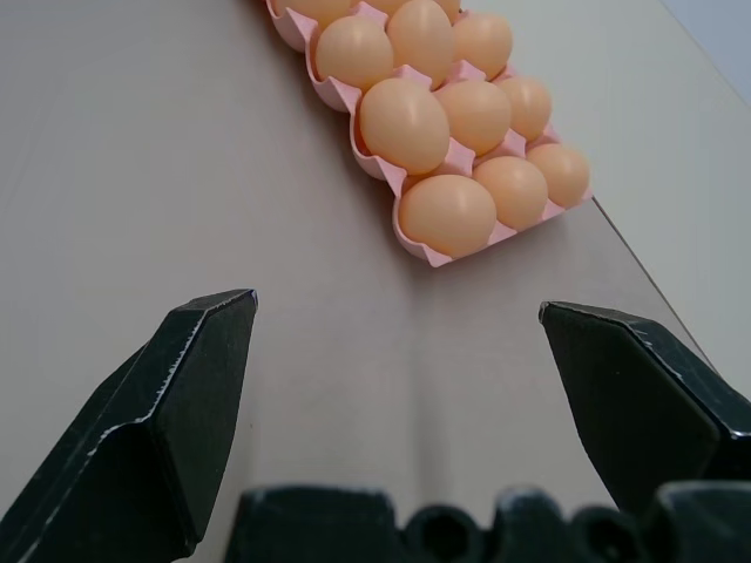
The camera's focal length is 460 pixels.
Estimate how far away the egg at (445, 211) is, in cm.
20.8
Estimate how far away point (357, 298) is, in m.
0.206
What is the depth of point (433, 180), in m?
0.211
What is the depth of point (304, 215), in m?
0.216
